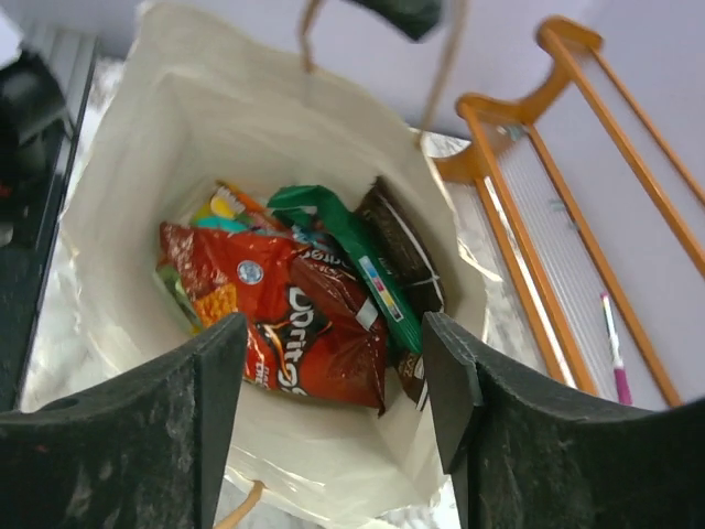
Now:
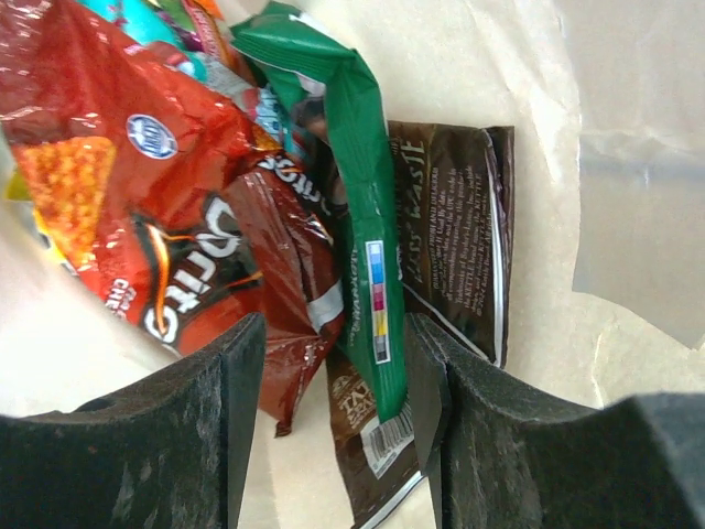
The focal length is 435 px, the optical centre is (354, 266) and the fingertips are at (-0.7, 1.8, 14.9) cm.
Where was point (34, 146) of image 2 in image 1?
[200, 298]
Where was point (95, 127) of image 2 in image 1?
[223, 280]
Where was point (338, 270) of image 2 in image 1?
[364, 291]
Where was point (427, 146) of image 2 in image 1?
[366, 204]
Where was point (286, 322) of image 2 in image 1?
[351, 336]
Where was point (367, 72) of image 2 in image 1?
[326, 190]
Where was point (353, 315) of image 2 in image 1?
[381, 310]
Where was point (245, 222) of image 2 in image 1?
[306, 290]
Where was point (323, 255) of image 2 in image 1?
[351, 285]
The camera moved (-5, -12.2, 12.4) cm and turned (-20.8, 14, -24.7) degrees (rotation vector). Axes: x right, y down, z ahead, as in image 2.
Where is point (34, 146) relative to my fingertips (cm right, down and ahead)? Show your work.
In image 1: (200, 298)
Lens distortion: small
With the camera's turn undone = (200, 298) rotated by (20.8, -14, 24.7) degrees = (90, 24)
Disparity in y = 24 - 146 = -122 px
Pixels from centre = 24 - 266 = -242 px
Depth = (focal length · move down - pixels from centre · move ahead) / disparity = (435 · (-12.2) - (-242) · 12.4) / (-122) = (-5307 - (-3000.8)) / (-122) = -2306.2 / (-122) = 18.9 cm
Right of the camera ≈ -14.1 cm
Down from the camera ≈ -5.3 cm
From the fingertips = (right, down, depth) - fingertips = (-14.1, -5.3, 18.9) - (-0.7, 1.8, 14.9) = (-13.4, -7.1, 4.0) cm
Between the fingers? no
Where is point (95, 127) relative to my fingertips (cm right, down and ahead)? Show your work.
In image 1: (223, 280)
Lens distortion: small
With the camera's turn undone = (223, 280) rotated by (20.8, -14, 24.7) degrees = (126, 16)
Disparity in y = 16 - 127 = -111 px
Pixels from centre = 16 - 266 = -250 px
Depth = (focal length · move down - pixels from centre · move ahead) / disparity = (435 · (-12.2) - (-250) · 12.4) / (-111) = (-5307 - (-3100)) / (-111) = -2207 / (-111) = 19.9 cm
Right of the camera ≈ -12.0 cm
Down from the camera ≈ -6.5 cm
From the fingertips = (right, down, depth) - fingertips = (-12.0, -6.5, 19.9) - (-0.7, 1.8, 14.9) = (-11.3, -8.3, 5.0) cm
Between the fingers? no
